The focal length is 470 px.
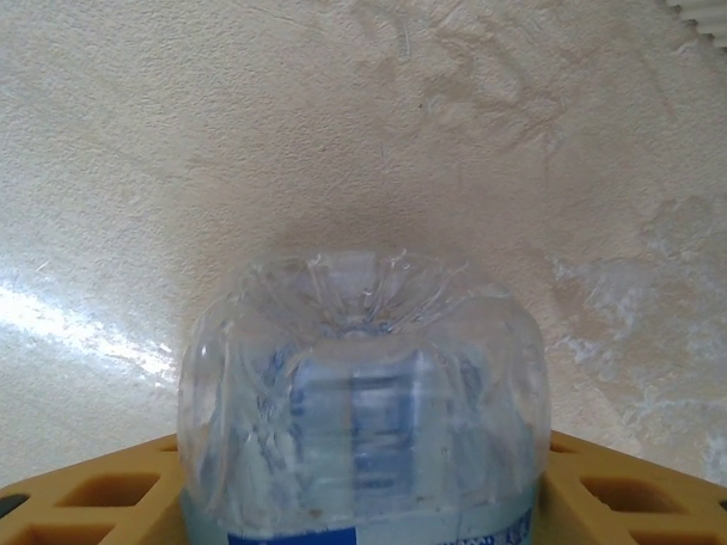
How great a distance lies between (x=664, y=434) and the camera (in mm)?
139

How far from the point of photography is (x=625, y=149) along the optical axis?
109 mm

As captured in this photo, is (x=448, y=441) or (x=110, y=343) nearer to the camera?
(x=448, y=441)

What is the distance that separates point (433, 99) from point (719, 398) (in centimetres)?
12.3

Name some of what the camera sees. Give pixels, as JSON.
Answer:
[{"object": "clear plastic bottle", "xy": [360, 386]}]

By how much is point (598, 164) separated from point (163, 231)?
9.9 centimetres

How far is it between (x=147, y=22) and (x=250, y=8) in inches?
0.76

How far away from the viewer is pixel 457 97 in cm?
10.0

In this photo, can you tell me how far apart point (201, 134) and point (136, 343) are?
0.050m

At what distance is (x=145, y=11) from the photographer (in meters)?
0.088

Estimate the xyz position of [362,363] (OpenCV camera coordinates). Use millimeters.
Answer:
(0, 12, 63)

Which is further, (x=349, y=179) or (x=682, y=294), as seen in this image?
(x=682, y=294)

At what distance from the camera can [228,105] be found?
95mm

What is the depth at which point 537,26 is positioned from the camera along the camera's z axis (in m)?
0.098

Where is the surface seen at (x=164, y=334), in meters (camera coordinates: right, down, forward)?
(-0.046, 0.014, 0.108)

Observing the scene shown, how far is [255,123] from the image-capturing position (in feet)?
0.317

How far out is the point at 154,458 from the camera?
0.075m

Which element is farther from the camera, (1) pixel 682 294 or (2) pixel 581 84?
(1) pixel 682 294
